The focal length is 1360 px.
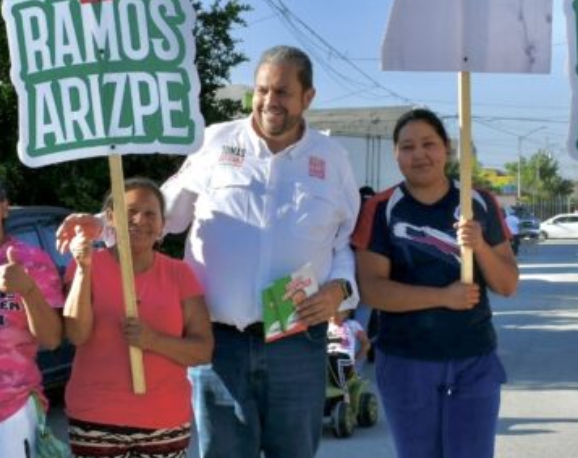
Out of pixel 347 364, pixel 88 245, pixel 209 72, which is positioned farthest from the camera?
pixel 209 72

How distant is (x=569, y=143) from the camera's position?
521cm

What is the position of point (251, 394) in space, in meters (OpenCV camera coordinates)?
(-0.14, 0.61, 5.07)

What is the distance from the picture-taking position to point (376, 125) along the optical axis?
43149mm

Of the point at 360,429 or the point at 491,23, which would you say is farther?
the point at 360,429

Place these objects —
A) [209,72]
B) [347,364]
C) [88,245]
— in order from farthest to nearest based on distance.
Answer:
[209,72], [347,364], [88,245]

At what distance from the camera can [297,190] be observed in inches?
200

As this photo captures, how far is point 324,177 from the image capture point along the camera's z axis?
5.15 m

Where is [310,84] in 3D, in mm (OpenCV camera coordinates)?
(81, -556, 5253)

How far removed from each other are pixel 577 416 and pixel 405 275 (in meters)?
5.74

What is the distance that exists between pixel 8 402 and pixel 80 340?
327 millimetres

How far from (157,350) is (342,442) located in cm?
514

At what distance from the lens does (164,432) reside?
15.8 feet

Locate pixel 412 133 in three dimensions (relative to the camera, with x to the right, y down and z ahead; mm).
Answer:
(468, -363, 5177)

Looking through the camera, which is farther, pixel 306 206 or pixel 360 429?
pixel 360 429

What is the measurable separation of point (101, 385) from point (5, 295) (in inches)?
18.2

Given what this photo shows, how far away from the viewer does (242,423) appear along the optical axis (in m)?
5.04

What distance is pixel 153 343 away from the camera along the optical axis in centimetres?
471

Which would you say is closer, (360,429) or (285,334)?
(285,334)

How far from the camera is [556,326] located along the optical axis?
61.4ft

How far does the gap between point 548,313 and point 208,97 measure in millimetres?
7689

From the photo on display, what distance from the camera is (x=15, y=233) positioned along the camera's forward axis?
10.5 meters

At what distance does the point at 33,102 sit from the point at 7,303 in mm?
875
